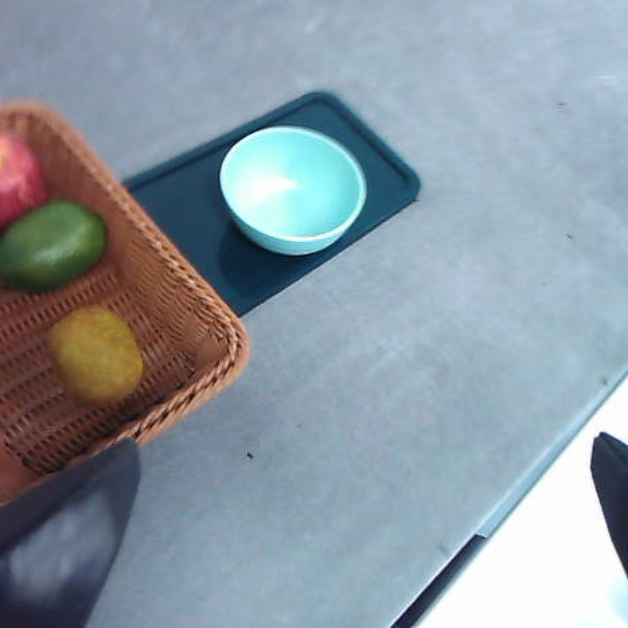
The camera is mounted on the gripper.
Operator: Would the test x < width / 2 evaluate to true for the green fruit located at 57,241?
Robot: Yes.
Operator: Turning the picture 90 degrees clockwise into portrait, which half would hold the green fruit located at 57,241, the bottom or top?
Robot: Top.
